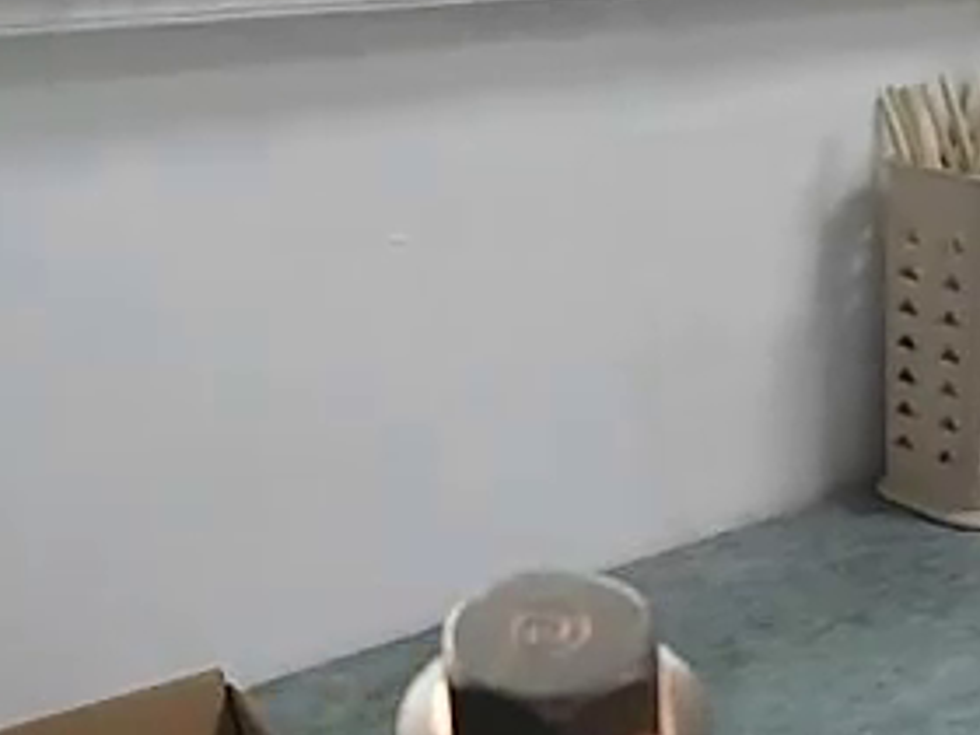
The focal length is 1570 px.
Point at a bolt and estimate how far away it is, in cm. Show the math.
Location: (547, 656)
Endpoints: (446, 677), (659, 677)
Span in pixels = 659 − 446 = 213 px
True span ≈ 1.5 cm
Distance from the camera = focal length × true span / span in pixels = 1570 × 1.5 / 213 = 11.1 cm
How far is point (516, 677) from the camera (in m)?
0.111
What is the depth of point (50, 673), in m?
0.541
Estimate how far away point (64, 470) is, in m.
0.522
